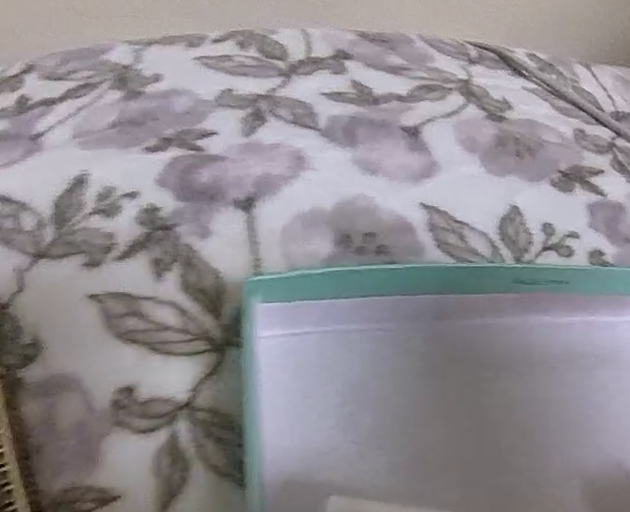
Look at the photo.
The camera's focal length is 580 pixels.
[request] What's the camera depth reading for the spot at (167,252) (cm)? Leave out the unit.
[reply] 24.8
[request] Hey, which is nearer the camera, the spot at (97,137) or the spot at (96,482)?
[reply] spot at (96,482)
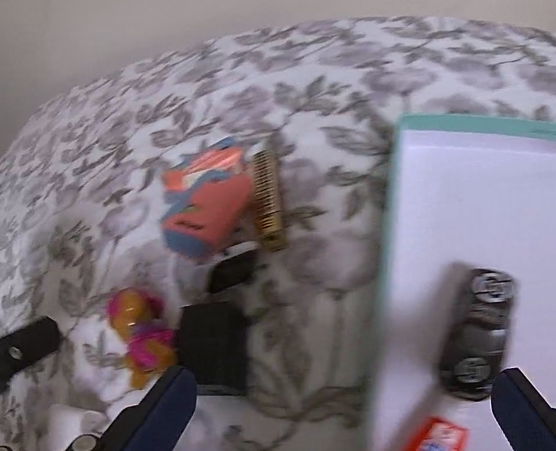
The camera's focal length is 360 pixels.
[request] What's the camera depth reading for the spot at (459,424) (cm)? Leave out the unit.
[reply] 14.3
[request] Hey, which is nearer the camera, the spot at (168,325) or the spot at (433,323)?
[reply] spot at (433,323)
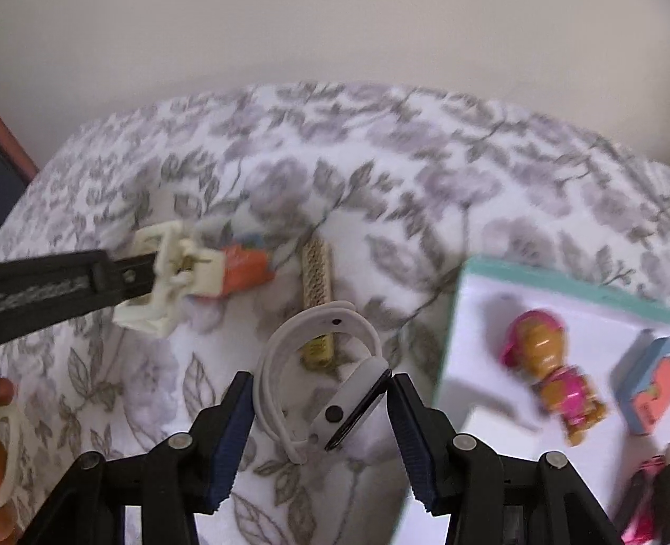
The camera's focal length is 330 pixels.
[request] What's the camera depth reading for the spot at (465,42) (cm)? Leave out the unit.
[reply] 27.2
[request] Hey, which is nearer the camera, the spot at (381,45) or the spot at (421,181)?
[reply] spot at (421,181)
